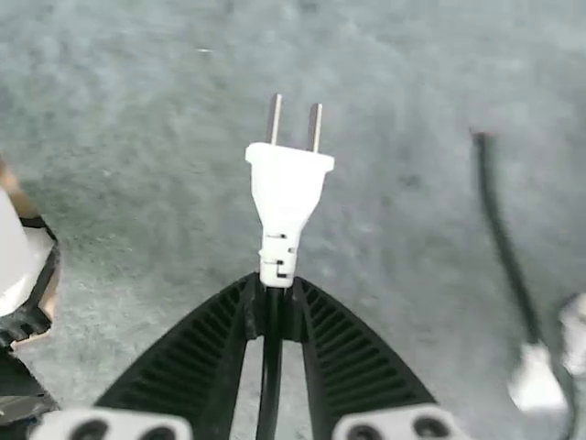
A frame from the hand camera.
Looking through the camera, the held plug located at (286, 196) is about 12.0 cm away.
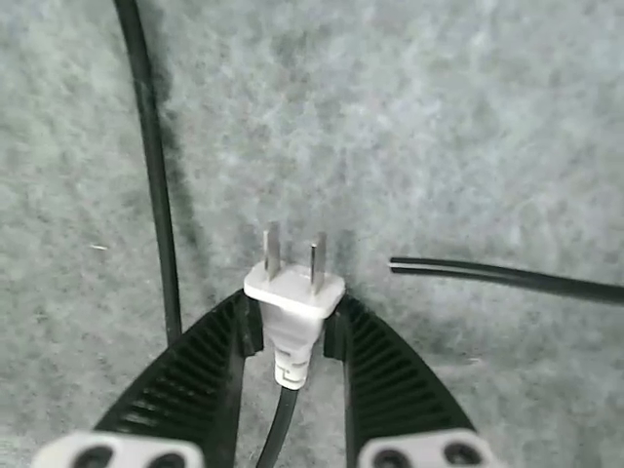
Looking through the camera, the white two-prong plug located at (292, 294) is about 11.3 cm away.
